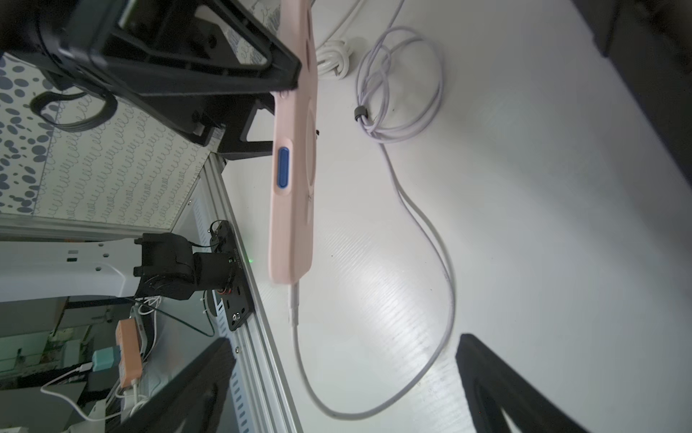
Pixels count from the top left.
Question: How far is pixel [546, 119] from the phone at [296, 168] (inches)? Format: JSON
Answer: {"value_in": 8.5}

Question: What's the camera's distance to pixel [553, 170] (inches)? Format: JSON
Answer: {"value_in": 7.7}

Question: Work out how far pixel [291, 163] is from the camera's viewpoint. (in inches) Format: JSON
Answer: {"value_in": 4.8}

